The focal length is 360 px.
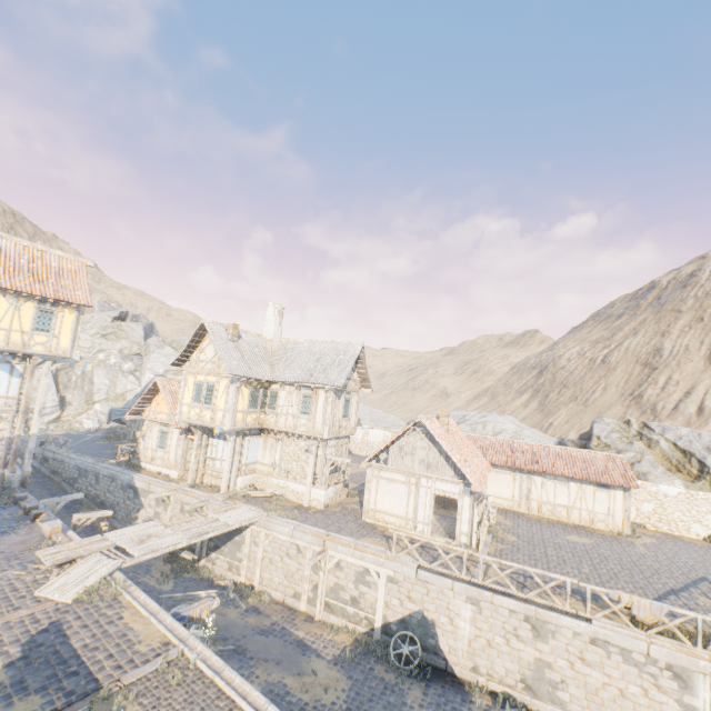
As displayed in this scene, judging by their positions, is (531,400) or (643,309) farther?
(643,309)

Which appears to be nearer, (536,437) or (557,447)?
(557,447)

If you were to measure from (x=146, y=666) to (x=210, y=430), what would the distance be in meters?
15.0

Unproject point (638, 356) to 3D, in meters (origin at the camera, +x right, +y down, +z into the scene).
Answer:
(47.62, 0.09, 59.88)

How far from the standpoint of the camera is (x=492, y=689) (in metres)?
12.8

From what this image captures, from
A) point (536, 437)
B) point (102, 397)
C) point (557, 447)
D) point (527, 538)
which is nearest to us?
point (527, 538)

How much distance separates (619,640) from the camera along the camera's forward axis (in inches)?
454

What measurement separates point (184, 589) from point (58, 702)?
1074 cm

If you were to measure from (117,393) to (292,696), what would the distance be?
47.7 meters

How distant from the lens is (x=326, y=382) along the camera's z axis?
20609 mm

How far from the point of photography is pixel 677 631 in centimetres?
1118

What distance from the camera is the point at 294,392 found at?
71.6 ft

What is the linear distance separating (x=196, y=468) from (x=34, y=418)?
8.58m

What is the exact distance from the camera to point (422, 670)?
529 inches

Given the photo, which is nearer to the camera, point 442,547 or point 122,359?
point 442,547

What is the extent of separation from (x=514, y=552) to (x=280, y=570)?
11361 mm

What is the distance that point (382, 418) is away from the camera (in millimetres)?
45094

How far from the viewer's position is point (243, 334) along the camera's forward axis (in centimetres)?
2308

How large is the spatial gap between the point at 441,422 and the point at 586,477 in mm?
10723

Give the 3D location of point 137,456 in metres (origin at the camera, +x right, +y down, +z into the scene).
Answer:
(-16.68, 7.68, 27.16)

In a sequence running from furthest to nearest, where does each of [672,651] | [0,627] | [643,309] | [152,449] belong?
[643,309], [152,449], [672,651], [0,627]

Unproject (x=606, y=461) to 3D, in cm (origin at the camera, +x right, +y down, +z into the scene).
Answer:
(1710, 724, 2427)

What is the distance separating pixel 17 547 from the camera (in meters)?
12.7
